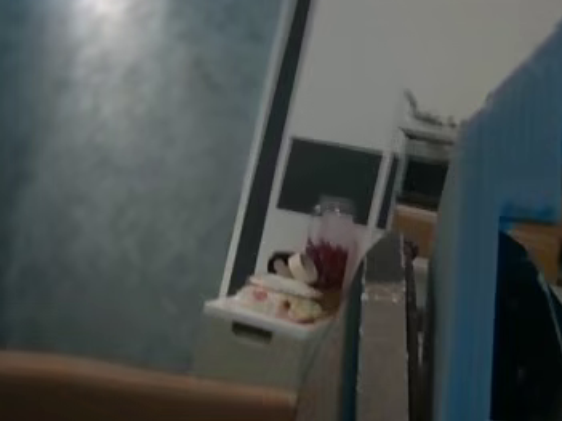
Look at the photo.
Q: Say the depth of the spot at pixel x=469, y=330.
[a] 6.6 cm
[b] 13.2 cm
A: a
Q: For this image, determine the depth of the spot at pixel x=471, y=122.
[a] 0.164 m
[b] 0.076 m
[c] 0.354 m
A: b
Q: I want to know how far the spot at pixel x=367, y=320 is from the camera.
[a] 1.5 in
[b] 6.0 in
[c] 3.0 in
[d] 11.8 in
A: c
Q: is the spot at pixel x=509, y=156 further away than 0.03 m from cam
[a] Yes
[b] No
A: a
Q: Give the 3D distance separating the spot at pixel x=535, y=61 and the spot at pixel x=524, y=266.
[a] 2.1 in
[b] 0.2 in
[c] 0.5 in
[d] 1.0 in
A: d
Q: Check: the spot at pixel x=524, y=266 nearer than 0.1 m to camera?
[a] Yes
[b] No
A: a
